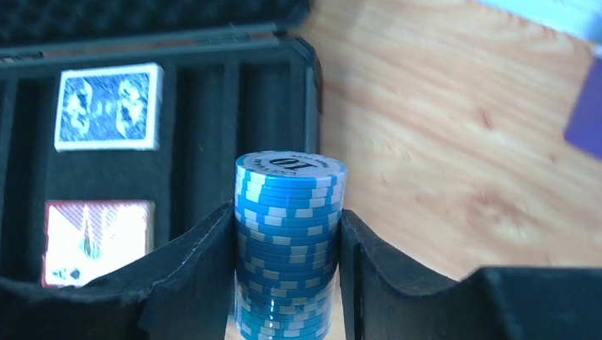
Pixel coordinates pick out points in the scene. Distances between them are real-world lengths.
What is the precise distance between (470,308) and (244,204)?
0.309 ft

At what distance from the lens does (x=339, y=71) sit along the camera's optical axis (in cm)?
31.3

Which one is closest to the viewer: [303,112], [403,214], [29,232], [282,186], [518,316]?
[518,316]

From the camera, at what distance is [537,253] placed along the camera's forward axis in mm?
271

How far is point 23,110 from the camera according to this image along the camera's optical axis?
31.6 centimetres

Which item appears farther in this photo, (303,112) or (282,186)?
(303,112)

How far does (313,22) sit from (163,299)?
0.301 metres

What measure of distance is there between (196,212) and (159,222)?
0.028 meters

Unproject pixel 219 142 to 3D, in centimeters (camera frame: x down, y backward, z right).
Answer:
(-2.2, -28.2, -6.3)

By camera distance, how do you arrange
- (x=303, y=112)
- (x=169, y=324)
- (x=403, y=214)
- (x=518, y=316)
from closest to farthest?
(x=518, y=316)
(x=169, y=324)
(x=303, y=112)
(x=403, y=214)

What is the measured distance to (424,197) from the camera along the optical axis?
0.290 meters

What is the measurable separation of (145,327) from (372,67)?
0.286 meters

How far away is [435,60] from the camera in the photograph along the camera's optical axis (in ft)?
0.981

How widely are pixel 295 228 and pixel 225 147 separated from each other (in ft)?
0.539

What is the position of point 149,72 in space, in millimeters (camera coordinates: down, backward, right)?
(-76, -281, -118)

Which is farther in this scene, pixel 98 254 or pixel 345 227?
pixel 98 254

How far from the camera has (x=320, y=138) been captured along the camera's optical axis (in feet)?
0.970

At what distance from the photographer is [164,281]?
0.241 feet

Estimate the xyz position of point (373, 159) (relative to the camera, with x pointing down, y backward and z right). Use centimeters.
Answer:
(-0.9, -30.1, 6.1)

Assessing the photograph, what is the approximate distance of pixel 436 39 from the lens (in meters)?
0.301

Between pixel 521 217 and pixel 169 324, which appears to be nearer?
pixel 169 324

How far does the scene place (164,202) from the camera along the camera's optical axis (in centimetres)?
27.0

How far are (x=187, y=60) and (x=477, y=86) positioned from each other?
233 mm
